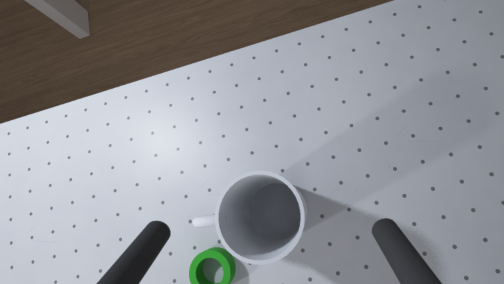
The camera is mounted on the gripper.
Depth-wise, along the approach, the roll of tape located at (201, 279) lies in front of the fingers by eleven centimetres.
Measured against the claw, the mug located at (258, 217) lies left.
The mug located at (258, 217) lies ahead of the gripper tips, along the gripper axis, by fourteen centimetres.
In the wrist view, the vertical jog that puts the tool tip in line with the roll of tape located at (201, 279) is fifteen centimetres down.
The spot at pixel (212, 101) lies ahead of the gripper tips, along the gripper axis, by twenty-two centimetres.
